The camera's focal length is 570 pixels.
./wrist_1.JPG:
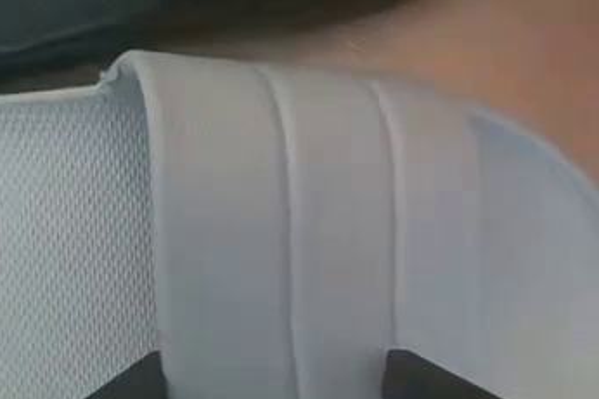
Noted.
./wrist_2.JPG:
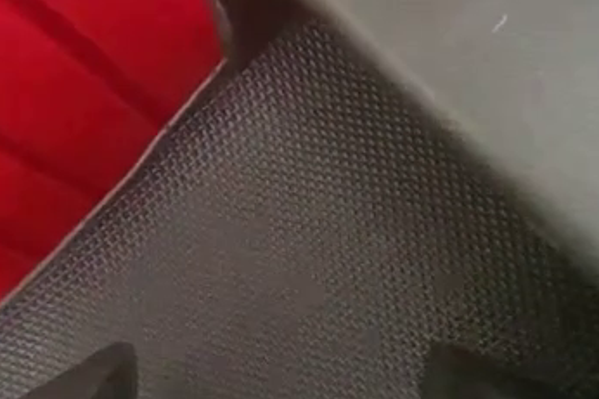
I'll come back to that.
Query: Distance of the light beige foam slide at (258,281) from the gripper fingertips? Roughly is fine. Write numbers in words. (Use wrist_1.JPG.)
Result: Twenty millimetres.
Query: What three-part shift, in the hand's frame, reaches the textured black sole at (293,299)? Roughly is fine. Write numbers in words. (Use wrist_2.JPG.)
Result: Right: one millimetre, up: eleven millimetres, forward: twelve millimetres.
